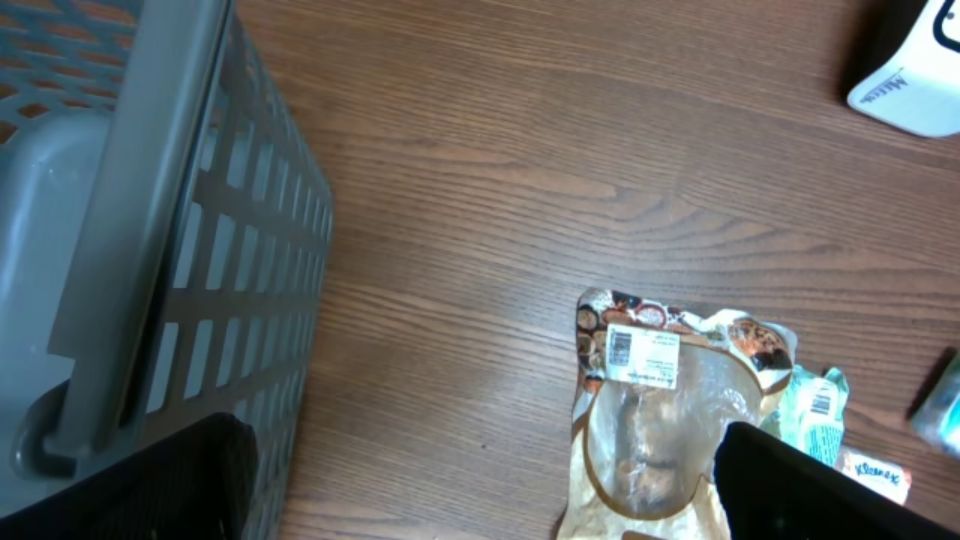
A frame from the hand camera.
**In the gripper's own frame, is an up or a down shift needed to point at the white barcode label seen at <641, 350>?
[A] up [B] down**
[B] down

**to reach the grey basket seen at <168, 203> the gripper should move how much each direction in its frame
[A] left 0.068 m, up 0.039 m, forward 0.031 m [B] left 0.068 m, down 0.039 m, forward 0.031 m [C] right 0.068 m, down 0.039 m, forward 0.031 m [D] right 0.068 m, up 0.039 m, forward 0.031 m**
[A] left 0.068 m, up 0.039 m, forward 0.031 m

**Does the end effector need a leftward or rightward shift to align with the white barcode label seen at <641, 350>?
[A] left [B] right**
[B] right

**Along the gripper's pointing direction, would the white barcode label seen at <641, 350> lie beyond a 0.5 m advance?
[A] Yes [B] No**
[B] No

